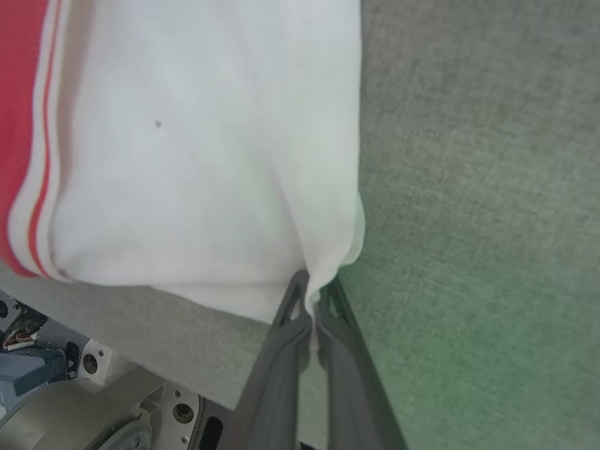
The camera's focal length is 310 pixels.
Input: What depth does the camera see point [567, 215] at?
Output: 3.0 in
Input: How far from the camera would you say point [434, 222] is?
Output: 3.4 in
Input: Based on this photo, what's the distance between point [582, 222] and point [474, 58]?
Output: 2.0 in
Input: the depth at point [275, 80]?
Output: 3.2 in
